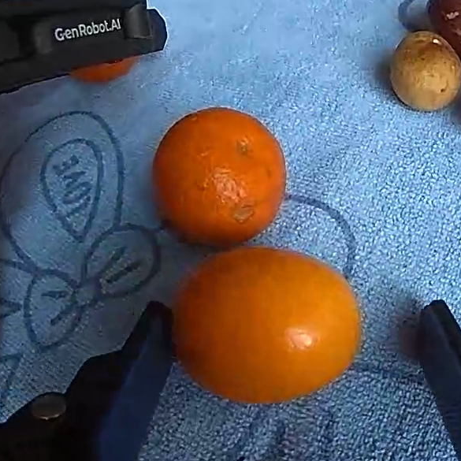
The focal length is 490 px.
please estimate depth for the small orange near (265,321)
Answer in cm. Just the number.
Answer: 9.8
From this photo, how wide is the small orange near (265,321) in cm? Just the number.
Answer: 4.2
